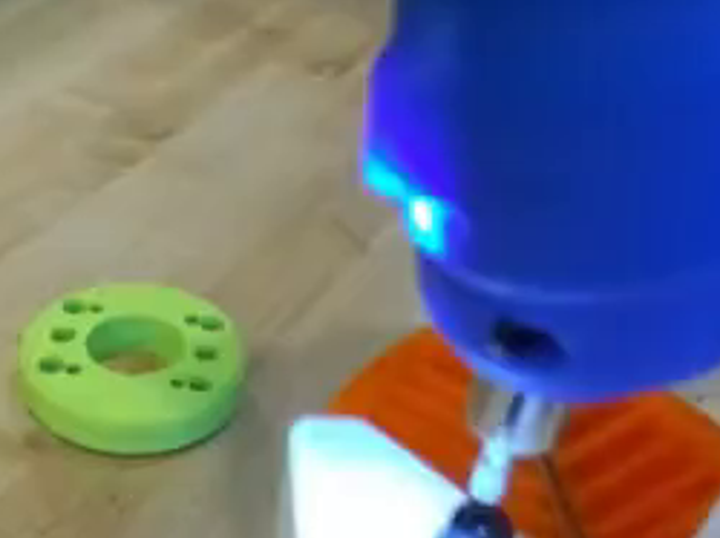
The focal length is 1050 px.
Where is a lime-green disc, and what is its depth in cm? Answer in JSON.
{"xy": [128, 349], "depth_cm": 44.2}
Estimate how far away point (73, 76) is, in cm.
68.2
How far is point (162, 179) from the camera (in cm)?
57.9
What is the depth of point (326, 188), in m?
0.582
